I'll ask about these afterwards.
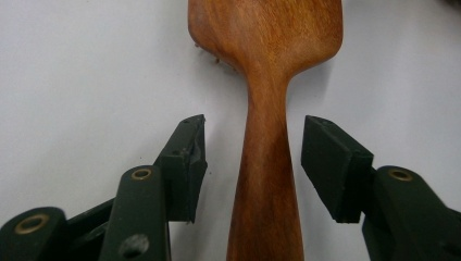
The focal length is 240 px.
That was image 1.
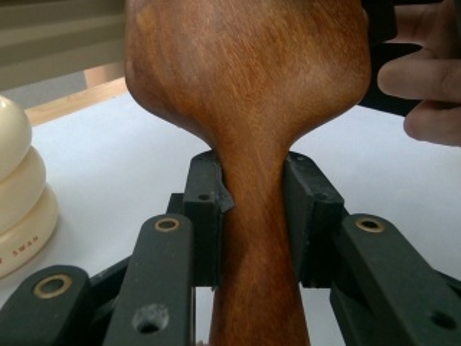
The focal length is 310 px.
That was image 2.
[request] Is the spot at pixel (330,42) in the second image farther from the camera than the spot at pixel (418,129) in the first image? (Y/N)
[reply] N
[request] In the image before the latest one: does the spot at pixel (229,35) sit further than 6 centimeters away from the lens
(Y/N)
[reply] Y
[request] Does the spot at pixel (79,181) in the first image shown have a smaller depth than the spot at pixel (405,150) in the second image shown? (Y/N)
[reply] Y
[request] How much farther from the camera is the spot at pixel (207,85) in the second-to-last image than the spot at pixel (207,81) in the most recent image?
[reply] 5.2 centimeters
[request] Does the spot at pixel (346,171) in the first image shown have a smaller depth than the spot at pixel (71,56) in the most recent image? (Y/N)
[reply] Y
